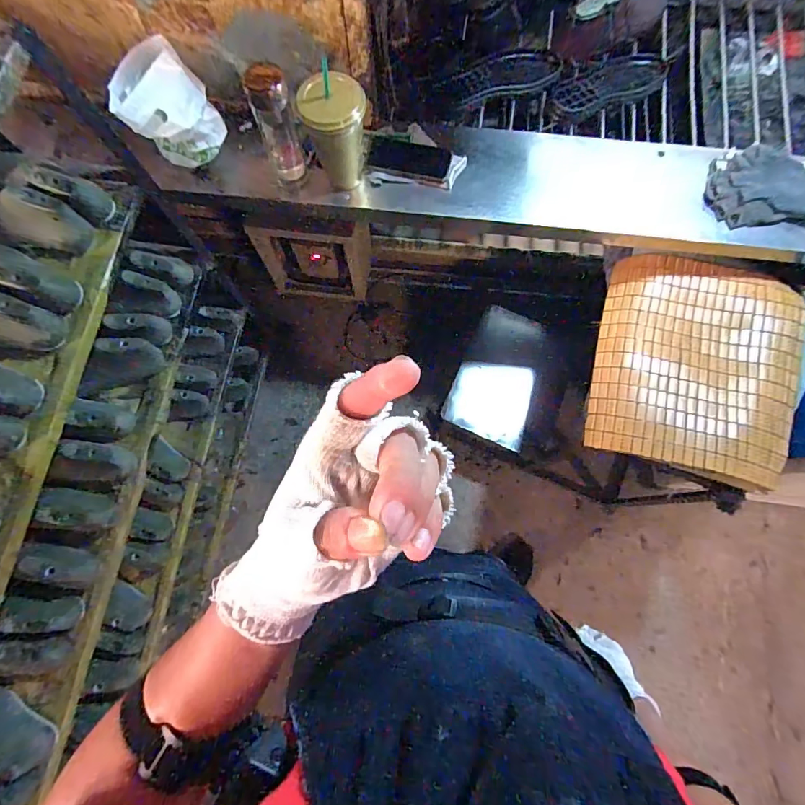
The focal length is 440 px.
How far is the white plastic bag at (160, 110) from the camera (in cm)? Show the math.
Endpoints: (124, 57), (211, 162)
Physical size ≈ 24.9 cm
Apparent size = √((211 − 124)² + (162 − 57)²) = 136 px
Depth = focal length × physical size ÷ apparent size = 440 × 24.9 ÷ 136 = 80.6 cm
